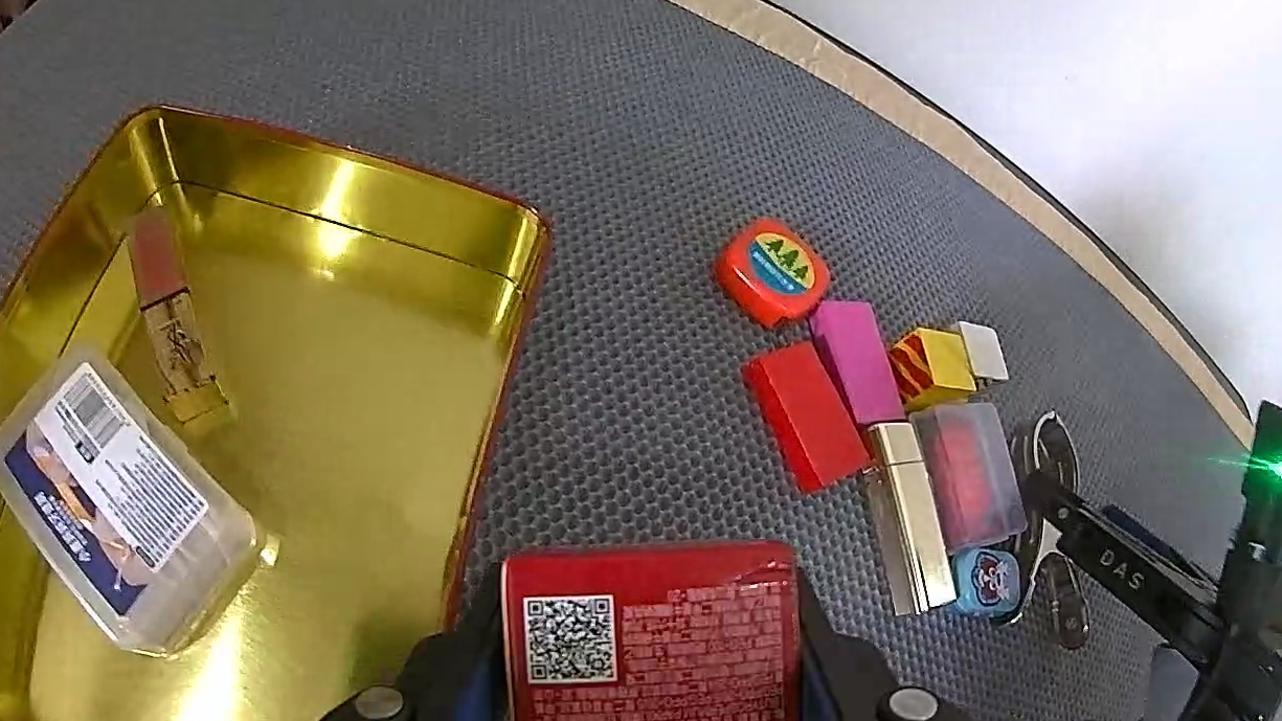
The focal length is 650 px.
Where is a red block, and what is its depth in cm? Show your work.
Position in the image: (791, 386)
Edges: (774, 350), (838, 480)
Span in pixels = √((838 − 774)² + (480 − 350)²) = 145 px
Physical span ≈ 6.1 cm
Distance = focal length × physical span / span in pixels = 650 × 6.1 / 145 = 27.3 cm
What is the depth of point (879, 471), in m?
0.271
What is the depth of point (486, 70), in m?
0.291
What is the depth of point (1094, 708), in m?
0.290
